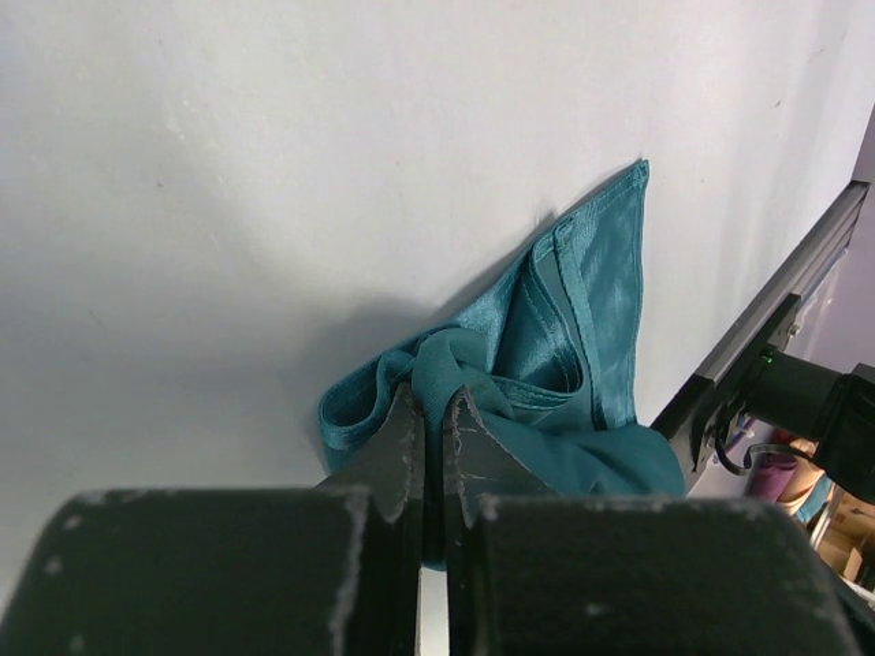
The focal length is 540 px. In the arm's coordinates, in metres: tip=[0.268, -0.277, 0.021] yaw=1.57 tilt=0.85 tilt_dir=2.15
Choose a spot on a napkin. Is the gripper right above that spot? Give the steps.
Napkin: at (588, 315)
Going straight down, the gripper lands at: (397, 372)
Offset right in the image ≈ 0.084 m
Offset up in the image ≈ -0.004 m
Image right, in the arm's axes = (cos(yaw), sin(yaw)) = (cos(1.57), sin(1.57)) = (0.001, 1.000)
Image up, in the arm's axes = (-sin(yaw), cos(yaw)) = (-1.000, 0.001)
Move = offset right × image right + offset up × image up = 0.084 × (0.001, 1.000) + (-0.004) × (-1.000, 0.001) = (0.004, 0.084) m
New position = tip + move = (0.268, -0.277) + (0.004, 0.084) = (0.272, -0.193) m
Length of the move = √(0.004² + 0.084²) = 0.084 m
Lined up (within 0.02 m)? 0.084 ≥ 0.02, so no
